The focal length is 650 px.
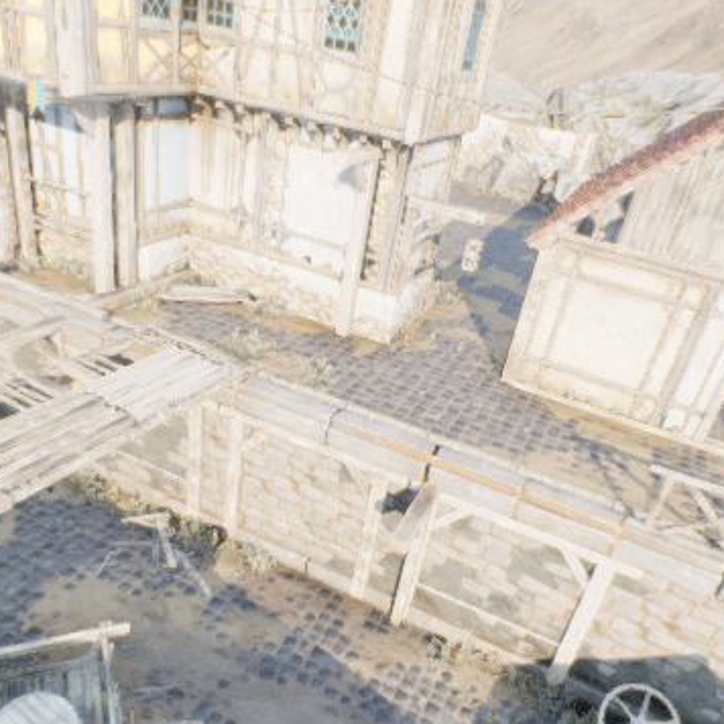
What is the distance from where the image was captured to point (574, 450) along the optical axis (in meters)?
11.0

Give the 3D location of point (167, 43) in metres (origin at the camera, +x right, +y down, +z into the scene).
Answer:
(-3.42, -5.55, 11.86)

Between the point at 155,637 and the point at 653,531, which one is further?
the point at 155,637

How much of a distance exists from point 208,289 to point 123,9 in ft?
17.7

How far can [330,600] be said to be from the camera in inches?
450

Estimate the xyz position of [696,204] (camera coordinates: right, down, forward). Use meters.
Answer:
(5.27, -2.45, 10.44)

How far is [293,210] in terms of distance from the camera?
44.9ft

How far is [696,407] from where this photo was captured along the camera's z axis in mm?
11579

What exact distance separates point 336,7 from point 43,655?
1141 cm

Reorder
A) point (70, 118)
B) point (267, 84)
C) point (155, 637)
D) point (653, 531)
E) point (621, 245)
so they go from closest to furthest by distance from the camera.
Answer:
point (653, 531)
point (155, 637)
point (621, 245)
point (267, 84)
point (70, 118)

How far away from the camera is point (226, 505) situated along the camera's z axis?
476 inches

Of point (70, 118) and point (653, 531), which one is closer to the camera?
point (653, 531)

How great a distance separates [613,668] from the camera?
9.97 meters

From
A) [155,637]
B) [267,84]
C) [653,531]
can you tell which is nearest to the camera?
[653,531]

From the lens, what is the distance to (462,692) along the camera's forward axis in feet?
33.3

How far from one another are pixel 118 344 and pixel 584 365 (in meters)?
8.45

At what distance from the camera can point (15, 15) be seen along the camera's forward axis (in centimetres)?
1026

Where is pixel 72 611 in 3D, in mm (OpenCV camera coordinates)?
(-4744, 4099, 10391)

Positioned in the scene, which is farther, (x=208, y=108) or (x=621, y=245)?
(x=208, y=108)

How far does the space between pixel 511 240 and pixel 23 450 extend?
18.2 meters

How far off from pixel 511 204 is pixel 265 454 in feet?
67.7

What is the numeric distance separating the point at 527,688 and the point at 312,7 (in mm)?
12002

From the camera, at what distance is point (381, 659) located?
10466 mm
